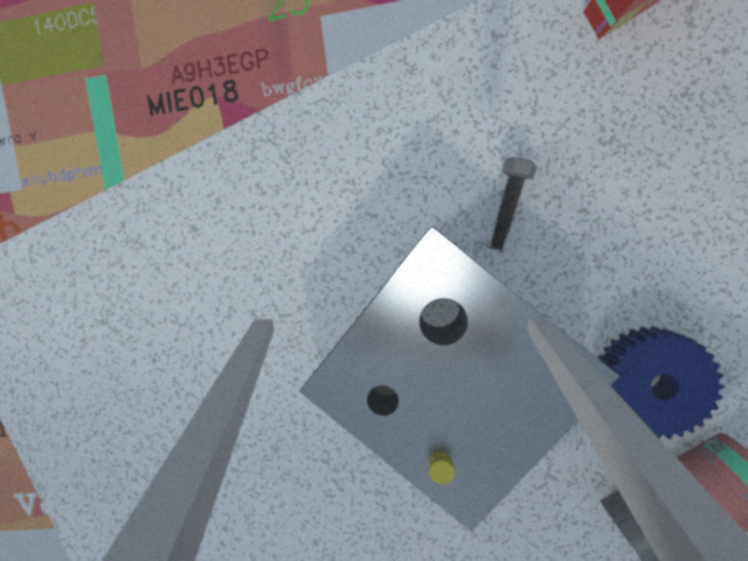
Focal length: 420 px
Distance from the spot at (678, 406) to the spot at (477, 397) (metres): 0.091
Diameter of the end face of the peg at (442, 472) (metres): 0.010
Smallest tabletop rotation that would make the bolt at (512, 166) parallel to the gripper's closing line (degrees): 76
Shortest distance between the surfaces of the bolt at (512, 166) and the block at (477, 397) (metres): 0.009
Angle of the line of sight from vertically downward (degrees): 8
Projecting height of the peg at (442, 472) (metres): 0.007
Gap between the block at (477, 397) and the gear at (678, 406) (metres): 0.007
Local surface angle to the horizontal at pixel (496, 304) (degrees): 0
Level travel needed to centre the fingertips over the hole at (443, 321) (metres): 0.016
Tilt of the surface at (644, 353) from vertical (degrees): 90
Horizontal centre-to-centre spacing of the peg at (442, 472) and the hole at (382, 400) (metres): 0.035
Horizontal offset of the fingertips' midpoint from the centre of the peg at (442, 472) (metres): 0.066
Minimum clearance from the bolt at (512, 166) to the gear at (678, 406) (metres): 0.065
